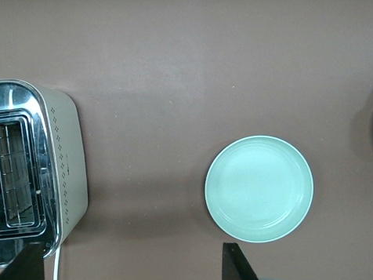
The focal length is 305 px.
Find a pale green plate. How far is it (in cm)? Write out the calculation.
Location: (259, 188)
Endpoints: (204, 189), (313, 189)
Span in pixels = 313 - 204 = 109 px
Actual span ≈ 20.0 cm
Distance from the camera = focal length * actual span / span in pixels = 305 * 20.0 / 109 = 56.0 cm
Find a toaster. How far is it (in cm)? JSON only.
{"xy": [18, 170], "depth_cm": 43.4}
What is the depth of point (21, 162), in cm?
44.2
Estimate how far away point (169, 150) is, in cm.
57.4
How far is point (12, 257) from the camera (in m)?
0.401
